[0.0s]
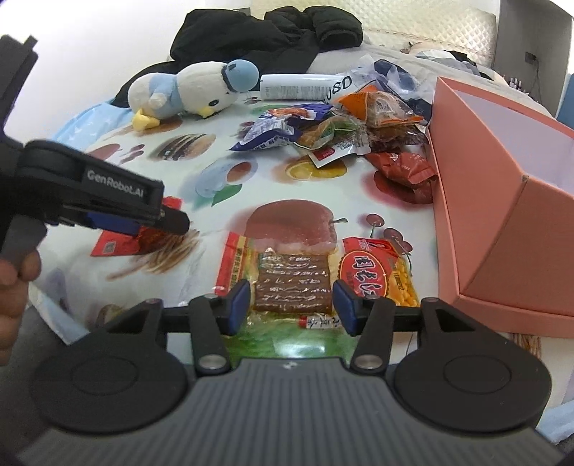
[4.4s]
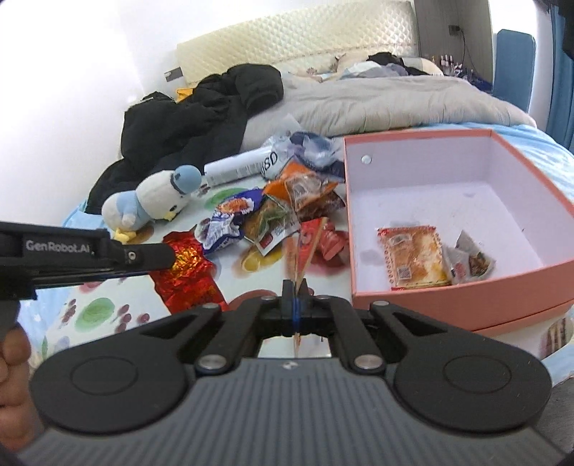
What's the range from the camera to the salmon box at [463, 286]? 16.8 centimeters
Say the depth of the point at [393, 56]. 131.0 centimeters
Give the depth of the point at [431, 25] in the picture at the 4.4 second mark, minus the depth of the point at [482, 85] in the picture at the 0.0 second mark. 78.7 centimeters
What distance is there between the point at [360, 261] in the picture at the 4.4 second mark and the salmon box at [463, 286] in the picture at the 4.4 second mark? 20.4 centimeters
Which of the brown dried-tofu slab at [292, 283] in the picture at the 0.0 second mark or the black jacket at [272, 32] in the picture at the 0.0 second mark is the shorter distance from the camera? the brown dried-tofu slab
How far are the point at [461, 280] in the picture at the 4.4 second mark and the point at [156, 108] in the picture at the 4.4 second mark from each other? 87.9 centimeters
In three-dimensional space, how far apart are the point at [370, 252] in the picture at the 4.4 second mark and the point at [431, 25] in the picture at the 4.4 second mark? 205.8 centimeters
